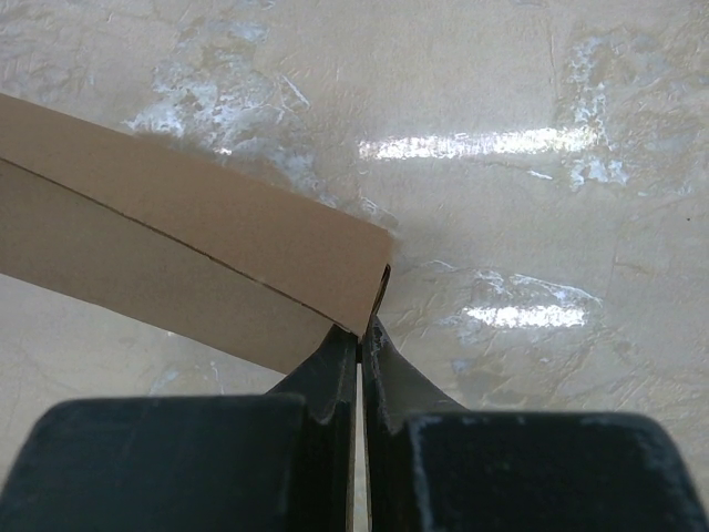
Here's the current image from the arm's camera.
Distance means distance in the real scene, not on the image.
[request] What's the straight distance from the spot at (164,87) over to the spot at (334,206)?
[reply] Approx. 0.112 m.
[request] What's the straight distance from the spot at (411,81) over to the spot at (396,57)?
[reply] Approx. 0.015 m.
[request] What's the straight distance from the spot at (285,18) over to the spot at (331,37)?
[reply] Approx. 0.026 m.
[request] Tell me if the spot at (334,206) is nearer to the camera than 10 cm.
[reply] No.
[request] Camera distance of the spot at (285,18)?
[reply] Approx. 0.224 m.
